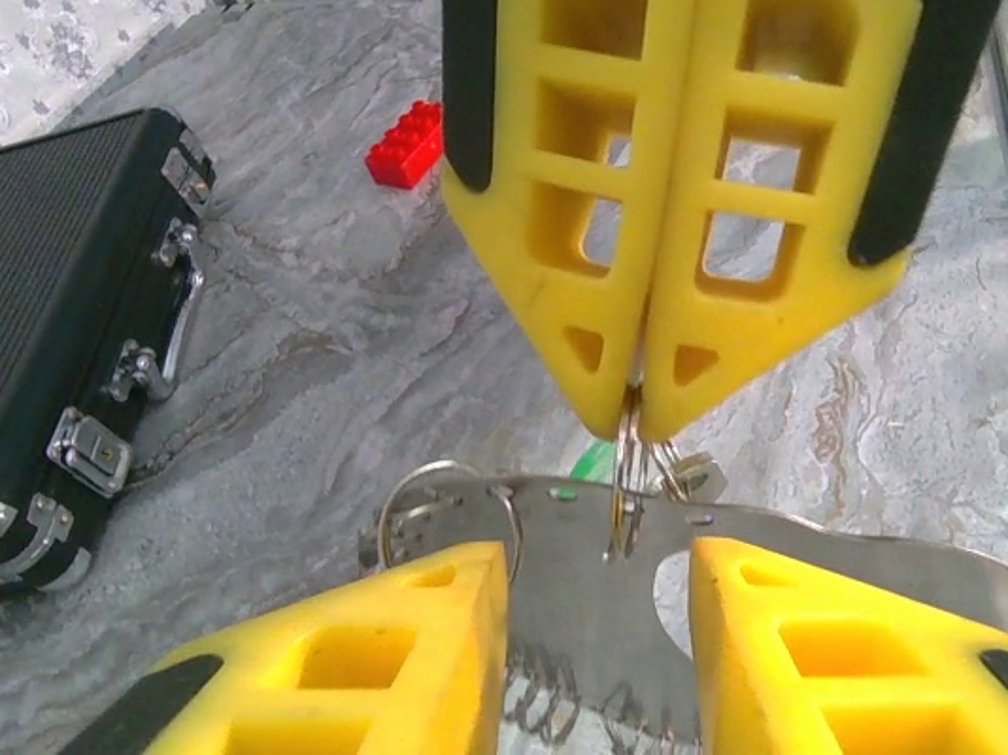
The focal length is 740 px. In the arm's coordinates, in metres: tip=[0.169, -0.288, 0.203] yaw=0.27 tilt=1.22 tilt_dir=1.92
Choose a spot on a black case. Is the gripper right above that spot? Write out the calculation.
Black case: at (85, 216)
Going straight down, the gripper lands: below the picture
Offset right in the picture: about -0.298 m
Offset up in the picture: about 0.264 m
Picture right, in the arm's axes = (cos(yaw), sin(yaw)) = (cos(0.27), sin(0.27)) = (0.964, 0.267)
Picture up, in the arm's axes = (-sin(yaw), cos(yaw)) = (-0.267, 0.964)
Move = offset right * picture right + offset up * picture up = -0.298 * (0.964, 0.267) + 0.264 * (-0.267, 0.964) = (-0.358, 0.175) m
Target = tip + move = (0.169, -0.288) + (-0.358, 0.175) = (-0.189, -0.113) m
Length of the move = sqrt((-0.358)^2 + 0.175^2) = 0.398 m
Lined up (within 0.02 m)? 0.398 >= 0.02, so no
